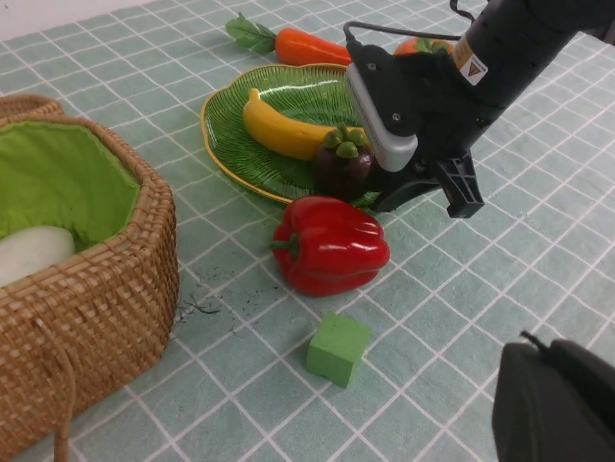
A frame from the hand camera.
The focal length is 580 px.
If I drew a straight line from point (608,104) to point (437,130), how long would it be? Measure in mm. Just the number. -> 506
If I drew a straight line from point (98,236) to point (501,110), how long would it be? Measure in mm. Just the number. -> 313
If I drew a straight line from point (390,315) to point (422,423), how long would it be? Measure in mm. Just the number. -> 100
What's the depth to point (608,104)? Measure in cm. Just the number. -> 78.8
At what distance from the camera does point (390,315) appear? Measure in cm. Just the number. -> 49.2
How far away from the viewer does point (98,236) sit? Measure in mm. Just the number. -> 449
